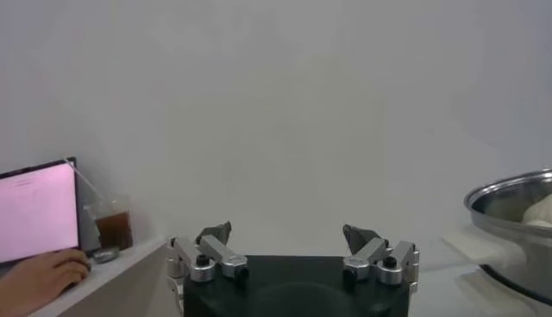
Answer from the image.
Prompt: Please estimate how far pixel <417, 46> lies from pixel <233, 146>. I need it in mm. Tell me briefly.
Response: Roughly 466 mm in a straight line.

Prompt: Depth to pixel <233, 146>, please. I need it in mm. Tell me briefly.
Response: About 677 mm from the camera.

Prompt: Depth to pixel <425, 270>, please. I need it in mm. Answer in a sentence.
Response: That's 626 mm.

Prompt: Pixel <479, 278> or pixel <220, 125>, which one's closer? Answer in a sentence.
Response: That would be pixel <479, 278>.

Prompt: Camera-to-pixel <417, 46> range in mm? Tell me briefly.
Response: Approximately 612 mm.

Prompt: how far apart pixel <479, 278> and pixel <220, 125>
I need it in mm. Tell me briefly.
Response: Straight line: 556 mm.

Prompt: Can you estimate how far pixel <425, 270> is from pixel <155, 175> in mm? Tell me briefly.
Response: Just about 671 mm.

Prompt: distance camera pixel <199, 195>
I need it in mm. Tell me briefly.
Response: Somewhere near 697 mm.

